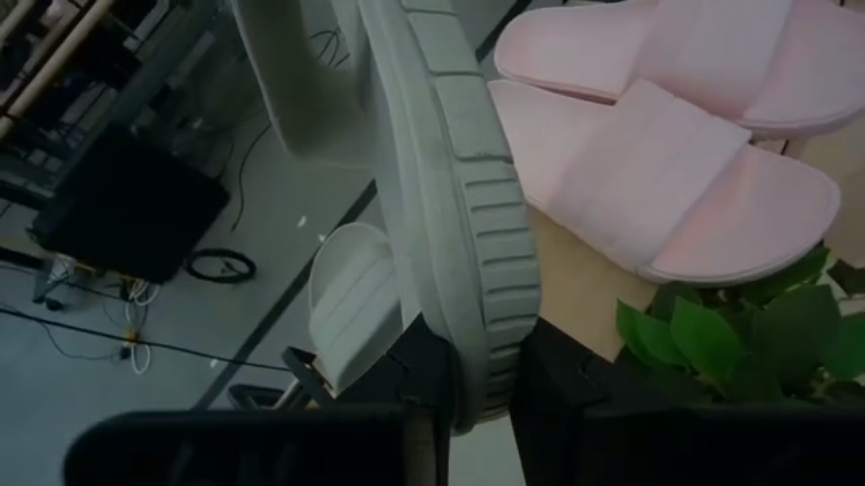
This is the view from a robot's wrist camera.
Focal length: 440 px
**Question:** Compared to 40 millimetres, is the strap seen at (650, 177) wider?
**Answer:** Yes.

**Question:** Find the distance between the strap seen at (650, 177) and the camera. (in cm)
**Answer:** 24.8 centimetres.

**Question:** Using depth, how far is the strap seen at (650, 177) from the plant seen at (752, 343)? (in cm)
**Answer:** 10.0 centimetres.

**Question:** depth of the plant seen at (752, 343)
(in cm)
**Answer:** 20.4 centimetres.

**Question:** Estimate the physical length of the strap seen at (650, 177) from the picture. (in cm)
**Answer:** 9.9 centimetres.

